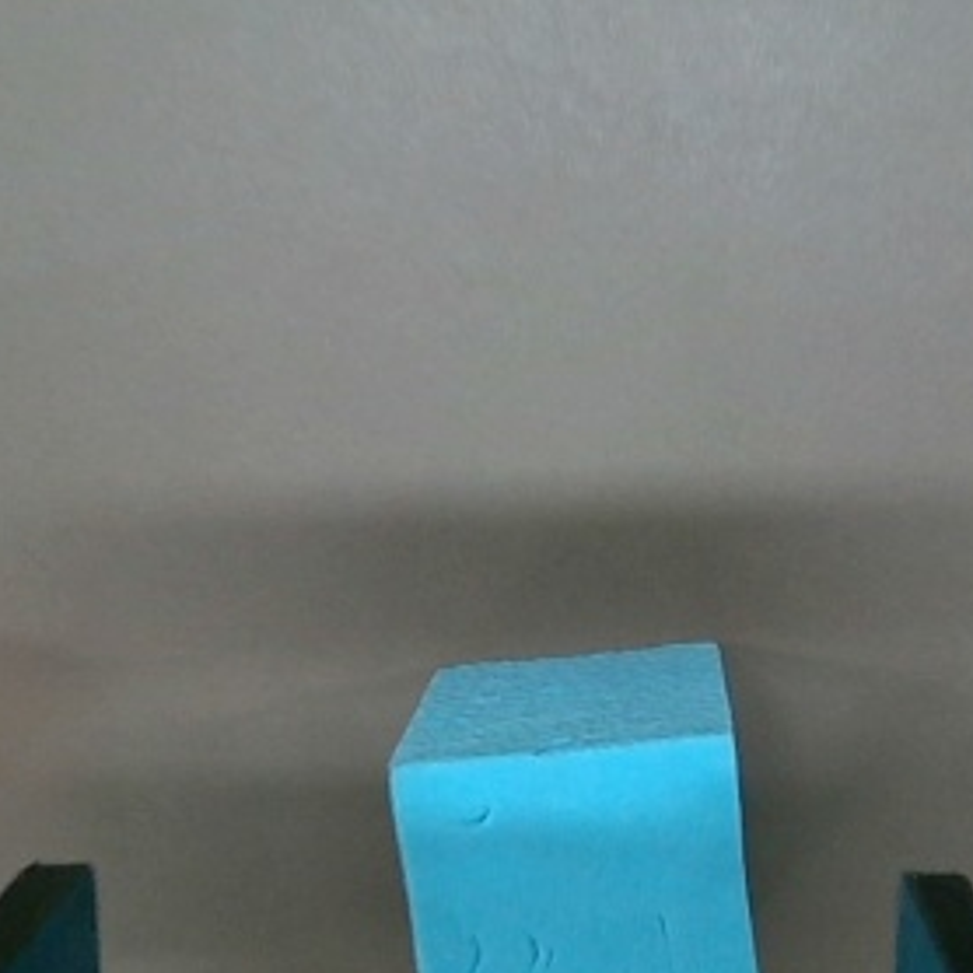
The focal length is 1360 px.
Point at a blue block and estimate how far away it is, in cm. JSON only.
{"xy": [565, 792], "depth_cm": 22.3}
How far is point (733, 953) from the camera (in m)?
0.222
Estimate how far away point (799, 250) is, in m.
0.273
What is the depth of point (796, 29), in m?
0.269
